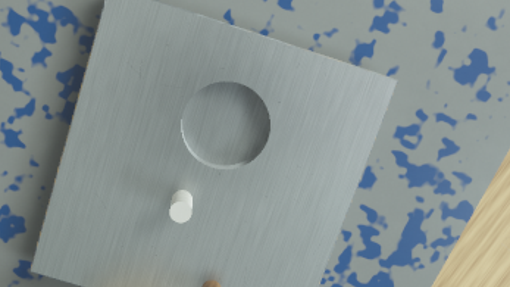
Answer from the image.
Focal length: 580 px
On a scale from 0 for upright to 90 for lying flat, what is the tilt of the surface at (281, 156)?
Approx. 90°
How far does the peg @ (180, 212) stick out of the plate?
Approx. 1.4 cm
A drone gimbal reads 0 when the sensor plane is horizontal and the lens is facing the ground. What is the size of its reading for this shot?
Approx. 12°
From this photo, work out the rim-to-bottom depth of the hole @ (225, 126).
Approx. 0.6 cm
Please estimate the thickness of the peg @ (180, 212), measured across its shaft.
Approx. 0.7 cm
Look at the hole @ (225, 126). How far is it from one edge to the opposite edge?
Approx. 3.1 cm
